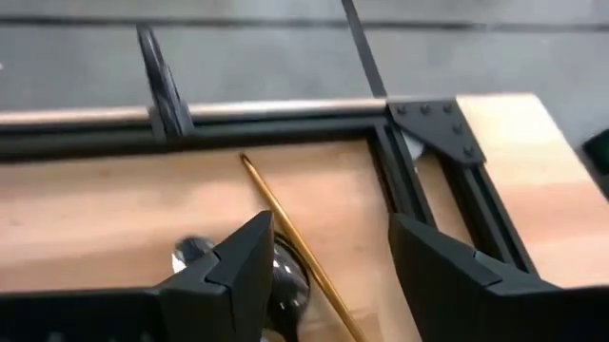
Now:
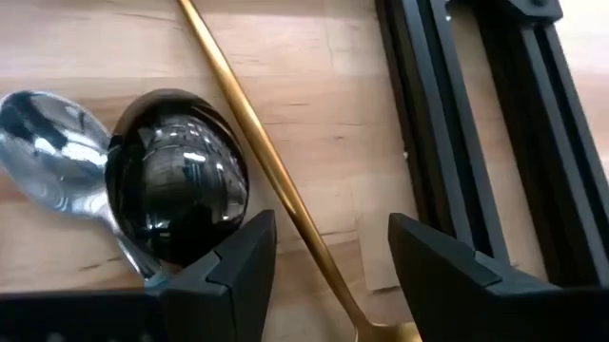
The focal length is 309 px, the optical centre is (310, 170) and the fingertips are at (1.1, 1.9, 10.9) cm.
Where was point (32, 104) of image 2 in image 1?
[195, 242]
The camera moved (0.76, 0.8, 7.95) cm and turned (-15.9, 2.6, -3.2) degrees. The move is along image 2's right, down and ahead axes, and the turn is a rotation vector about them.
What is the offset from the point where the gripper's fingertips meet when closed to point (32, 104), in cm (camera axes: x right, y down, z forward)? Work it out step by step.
Same point in image 1: (195, 242)
Lens distortion: small
With the camera's turn undone = (195, 242) rotated by (15.9, -2.6, 3.2) degrees = (180, 149)
Disparity in x = 180 - 32 = 148 px
Pixels from centre = 180 - 310 = -130 px
Depth = (focal length × move right - pixels from centre × move ahead) / disparity = (309 × 0.76 - (-130) × 7.95) / 148 = (234.84 - (-1033.5)) / 148 = 1268.34 / 148 = 8.6 cm
Right of the camera = (x - centre x) × depth / focal length = (32 - 310) × 8.6 / 309 = -7.7 cm
Down from the camera = (y - centre y) × depth / focal length = (104 - 170) × 8.6 / 309 = -1.8 cm
From the fingertips = (right, down, depth) - fingertips = (-7.7, -1.8, 8.6) - (1.1, 1.9, 10.9) = (-8.8, -3.7, -2.3) cm
Between the fingers? no
